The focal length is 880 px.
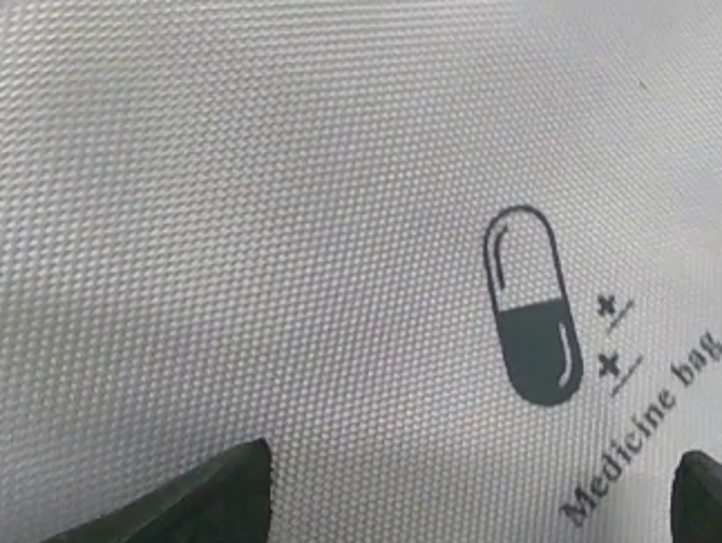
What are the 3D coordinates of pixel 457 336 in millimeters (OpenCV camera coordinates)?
(18, 12, 163)

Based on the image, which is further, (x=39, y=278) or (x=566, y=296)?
(x=566, y=296)

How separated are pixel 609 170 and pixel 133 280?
0.315ft

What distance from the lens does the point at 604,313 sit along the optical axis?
0.18m

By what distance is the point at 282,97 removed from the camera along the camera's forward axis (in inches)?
6.05

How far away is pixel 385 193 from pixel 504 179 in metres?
0.03

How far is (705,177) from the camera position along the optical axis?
18.9cm

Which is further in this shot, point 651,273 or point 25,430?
point 651,273

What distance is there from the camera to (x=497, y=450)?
0.538ft

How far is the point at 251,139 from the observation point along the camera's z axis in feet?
0.49

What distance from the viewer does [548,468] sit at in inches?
6.60

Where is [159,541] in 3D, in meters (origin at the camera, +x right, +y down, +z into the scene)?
(-0.024, 0.032, 0.107)

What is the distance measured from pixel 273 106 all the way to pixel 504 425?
0.233 feet

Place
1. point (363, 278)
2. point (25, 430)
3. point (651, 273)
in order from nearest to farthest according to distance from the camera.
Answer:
point (25, 430) → point (363, 278) → point (651, 273)

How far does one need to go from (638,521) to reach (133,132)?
0.402ft

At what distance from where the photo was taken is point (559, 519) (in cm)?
16.8

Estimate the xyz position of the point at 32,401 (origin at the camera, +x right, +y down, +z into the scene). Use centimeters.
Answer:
(-4.8, 1.9, 13.6)

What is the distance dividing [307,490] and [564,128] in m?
0.09

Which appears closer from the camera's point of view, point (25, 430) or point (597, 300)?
point (25, 430)

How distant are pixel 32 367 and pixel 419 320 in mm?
63

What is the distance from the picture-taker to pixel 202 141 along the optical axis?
0.486 feet

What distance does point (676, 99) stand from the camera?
0.614 feet

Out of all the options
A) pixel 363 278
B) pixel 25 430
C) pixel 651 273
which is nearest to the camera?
pixel 25 430
